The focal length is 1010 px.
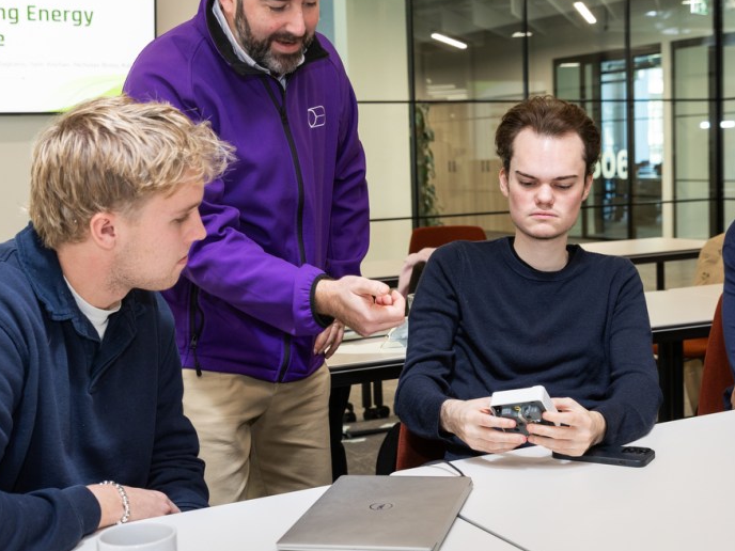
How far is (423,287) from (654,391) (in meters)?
0.50

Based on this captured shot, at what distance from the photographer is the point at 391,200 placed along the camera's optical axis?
6927 millimetres

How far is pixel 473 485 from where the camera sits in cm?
156

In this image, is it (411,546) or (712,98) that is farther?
(712,98)

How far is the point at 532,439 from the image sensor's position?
163 centimetres

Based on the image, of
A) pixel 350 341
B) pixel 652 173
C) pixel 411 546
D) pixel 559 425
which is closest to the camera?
pixel 411 546

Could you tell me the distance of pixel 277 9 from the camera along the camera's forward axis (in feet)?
6.50

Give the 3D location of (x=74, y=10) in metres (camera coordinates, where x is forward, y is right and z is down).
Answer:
(5.71, -1.63, -1.48)

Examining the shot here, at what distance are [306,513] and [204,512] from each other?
0.16 m

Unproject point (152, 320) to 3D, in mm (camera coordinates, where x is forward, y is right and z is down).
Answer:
(1599, -334, 70)

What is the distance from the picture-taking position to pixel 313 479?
222cm

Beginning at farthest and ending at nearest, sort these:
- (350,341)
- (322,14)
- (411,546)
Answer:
(322,14) → (350,341) → (411,546)

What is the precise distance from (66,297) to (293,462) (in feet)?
2.99

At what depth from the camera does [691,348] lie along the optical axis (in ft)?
13.4

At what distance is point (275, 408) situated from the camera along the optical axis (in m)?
2.16

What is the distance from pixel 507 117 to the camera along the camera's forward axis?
2.08 meters

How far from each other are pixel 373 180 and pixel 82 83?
6.59 feet

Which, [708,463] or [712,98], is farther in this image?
[712,98]

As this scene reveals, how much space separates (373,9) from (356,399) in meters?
2.65

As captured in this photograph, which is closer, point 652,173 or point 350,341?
point 350,341

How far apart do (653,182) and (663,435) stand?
6.38 meters

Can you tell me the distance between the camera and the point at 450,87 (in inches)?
276

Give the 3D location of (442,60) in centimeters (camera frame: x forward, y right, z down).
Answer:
(694, 52, -149)
